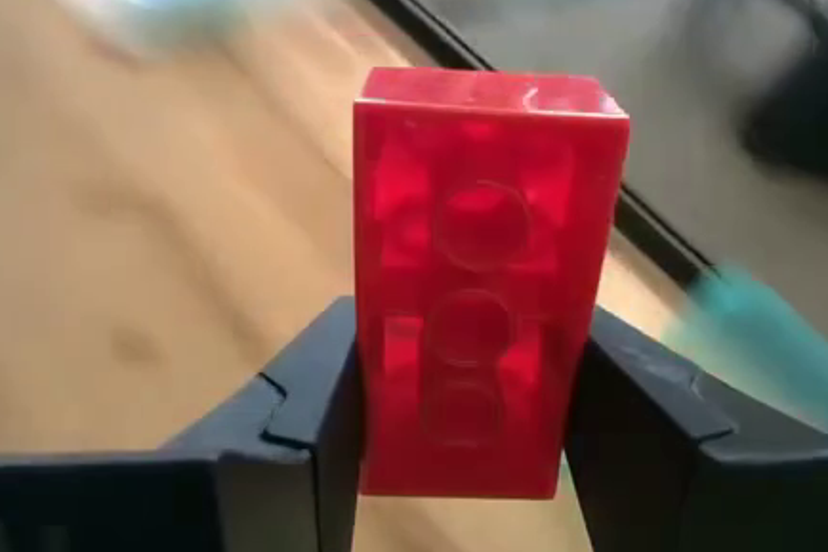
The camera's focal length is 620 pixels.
[request] How much is the width of the red block at pixel (485, 274)? Tell me briefly.
[reply] Roughly 3cm.
[request] The red block at pixel (485, 274), length end to end? Tell me briefly.
[reply] Estimated 6cm.
